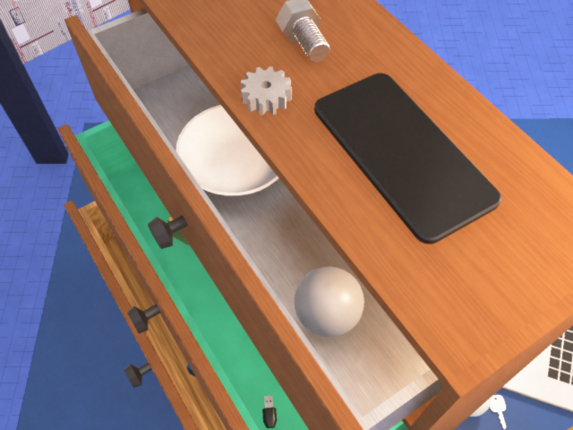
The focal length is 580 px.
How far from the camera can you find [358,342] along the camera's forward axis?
0.484 m

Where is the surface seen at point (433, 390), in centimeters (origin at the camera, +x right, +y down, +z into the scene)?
(10.6, 12.7, 42.1)

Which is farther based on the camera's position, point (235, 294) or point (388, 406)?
point (235, 294)

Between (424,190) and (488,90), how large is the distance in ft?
7.797

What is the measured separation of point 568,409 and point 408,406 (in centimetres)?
67.2

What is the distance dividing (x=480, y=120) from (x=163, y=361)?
41.1 cm

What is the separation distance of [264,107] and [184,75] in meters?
0.225

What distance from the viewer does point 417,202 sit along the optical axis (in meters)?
0.406

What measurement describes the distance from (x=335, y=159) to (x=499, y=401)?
0.691 meters

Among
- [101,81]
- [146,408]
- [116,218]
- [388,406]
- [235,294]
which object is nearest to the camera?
[388,406]

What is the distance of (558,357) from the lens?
0.978 metres

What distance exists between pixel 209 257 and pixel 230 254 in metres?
0.064

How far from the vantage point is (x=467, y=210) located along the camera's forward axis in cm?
40.3

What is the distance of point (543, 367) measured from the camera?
0.970 m

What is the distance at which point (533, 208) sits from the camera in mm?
414

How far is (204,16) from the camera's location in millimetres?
521

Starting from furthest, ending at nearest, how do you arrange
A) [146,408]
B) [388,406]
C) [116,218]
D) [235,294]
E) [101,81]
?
[146,408], [116,218], [101,81], [235,294], [388,406]

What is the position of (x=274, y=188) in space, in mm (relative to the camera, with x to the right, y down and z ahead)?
(-12, -26, 566)

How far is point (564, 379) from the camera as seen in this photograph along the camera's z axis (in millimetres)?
958

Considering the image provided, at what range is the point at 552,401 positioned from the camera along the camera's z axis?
0.940 meters

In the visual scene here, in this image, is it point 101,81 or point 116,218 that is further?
point 116,218

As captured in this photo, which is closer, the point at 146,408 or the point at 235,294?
the point at 235,294

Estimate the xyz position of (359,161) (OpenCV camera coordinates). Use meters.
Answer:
(0.053, -0.039, 0.426)
